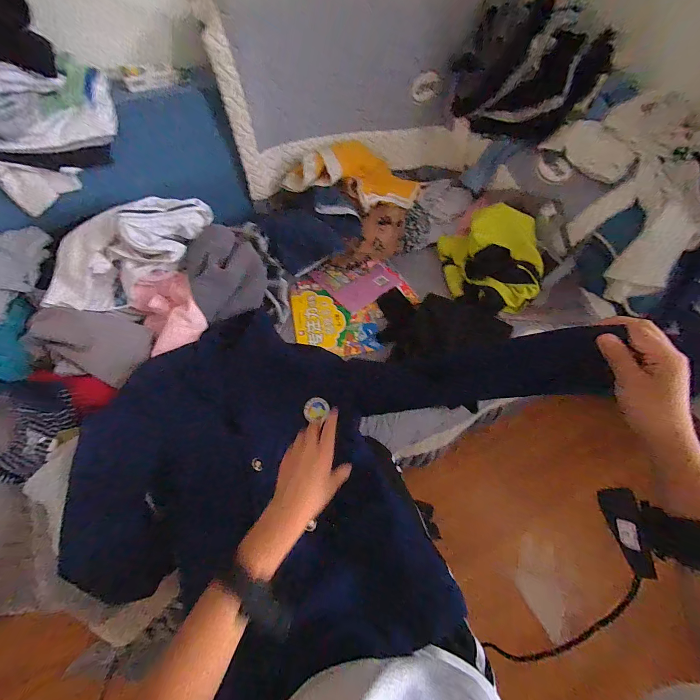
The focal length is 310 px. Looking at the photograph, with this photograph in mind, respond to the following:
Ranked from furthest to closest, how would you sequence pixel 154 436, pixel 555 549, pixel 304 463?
pixel 555 549 > pixel 154 436 > pixel 304 463

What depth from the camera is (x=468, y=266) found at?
770 mm

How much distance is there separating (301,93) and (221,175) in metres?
0.28

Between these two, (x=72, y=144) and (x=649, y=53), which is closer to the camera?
(x=72, y=144)

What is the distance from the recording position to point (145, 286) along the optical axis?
2.209 ft

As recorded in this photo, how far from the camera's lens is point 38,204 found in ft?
2.21

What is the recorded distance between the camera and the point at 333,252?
29.30 inches

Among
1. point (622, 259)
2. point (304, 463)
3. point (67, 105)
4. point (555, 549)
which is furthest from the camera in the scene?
point (555, 549)

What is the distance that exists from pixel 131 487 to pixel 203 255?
423 millimetres

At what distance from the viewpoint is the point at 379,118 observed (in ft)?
2.77

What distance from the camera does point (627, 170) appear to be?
27.82 inches

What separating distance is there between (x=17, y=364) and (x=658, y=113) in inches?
60.41

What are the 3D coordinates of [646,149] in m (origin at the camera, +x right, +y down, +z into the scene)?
(0.719, -0.486, 0.760)

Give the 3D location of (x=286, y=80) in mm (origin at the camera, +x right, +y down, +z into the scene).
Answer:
(-146, -624, 726)

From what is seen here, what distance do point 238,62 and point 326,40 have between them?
199 mm

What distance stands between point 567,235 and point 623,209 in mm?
106

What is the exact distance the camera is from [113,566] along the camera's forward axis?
0.45 metres

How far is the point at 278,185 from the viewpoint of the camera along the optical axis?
81.9 centimetres

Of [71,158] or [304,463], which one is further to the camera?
[71,158]

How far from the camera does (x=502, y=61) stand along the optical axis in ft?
2.55

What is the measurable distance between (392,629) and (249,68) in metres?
1.04

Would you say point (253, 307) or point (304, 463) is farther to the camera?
point (253, 307)

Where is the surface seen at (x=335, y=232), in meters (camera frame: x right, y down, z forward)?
(-0.034, -0.280, 0.747)
